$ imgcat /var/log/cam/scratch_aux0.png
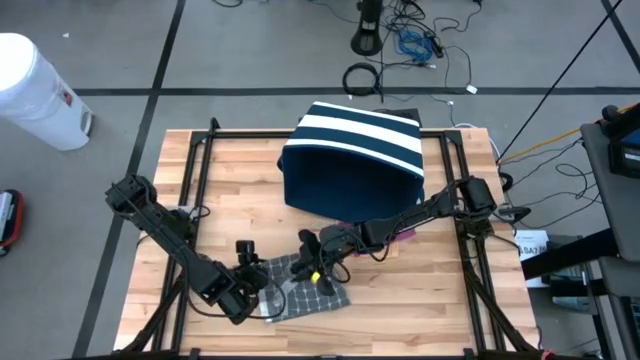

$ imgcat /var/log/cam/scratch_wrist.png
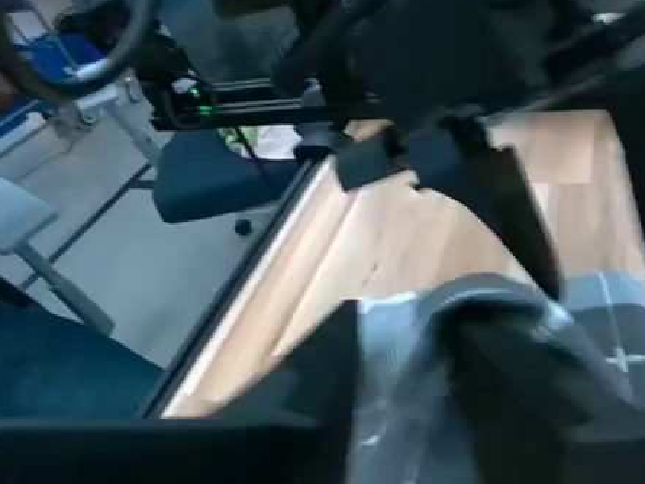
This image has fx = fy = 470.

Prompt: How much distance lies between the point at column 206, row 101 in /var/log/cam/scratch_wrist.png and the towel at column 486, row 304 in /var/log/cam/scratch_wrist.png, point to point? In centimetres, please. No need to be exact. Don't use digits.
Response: fifty-five centimetres

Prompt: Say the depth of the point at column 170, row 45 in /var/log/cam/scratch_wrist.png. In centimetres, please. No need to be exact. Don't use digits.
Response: fifty-five centimetres

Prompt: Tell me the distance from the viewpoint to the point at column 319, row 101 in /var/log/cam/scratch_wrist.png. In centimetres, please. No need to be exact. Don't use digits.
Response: forty-nine centimetres

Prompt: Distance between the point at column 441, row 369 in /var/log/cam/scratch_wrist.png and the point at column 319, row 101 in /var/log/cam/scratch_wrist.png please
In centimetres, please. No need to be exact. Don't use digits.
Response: forty-two centimetres

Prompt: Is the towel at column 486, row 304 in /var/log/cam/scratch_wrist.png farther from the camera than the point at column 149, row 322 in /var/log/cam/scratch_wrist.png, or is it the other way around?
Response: the point at column 149, row 322 in /var/log/cam/scratch_wrist.png

